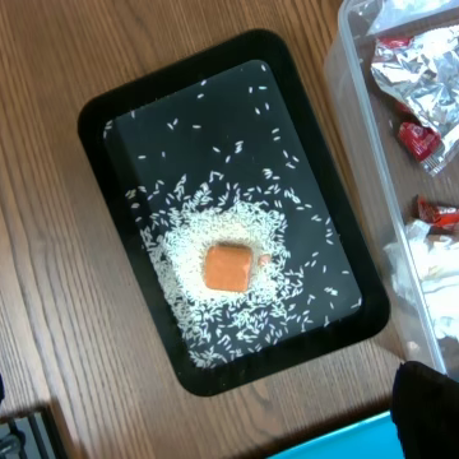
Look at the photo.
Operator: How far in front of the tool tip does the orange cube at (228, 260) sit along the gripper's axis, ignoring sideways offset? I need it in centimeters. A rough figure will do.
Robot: Approx. 24 cm.
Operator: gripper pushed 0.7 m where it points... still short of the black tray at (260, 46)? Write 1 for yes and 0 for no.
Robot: 0
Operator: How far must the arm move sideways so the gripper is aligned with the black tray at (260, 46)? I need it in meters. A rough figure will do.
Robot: About 0.06 m right.
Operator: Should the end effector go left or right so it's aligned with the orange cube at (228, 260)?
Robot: It's right for the orange cube at (228, 260).
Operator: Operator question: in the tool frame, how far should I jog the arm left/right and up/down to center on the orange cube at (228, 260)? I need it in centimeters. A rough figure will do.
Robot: Move the gripper 3 cm right and 11 cm down.
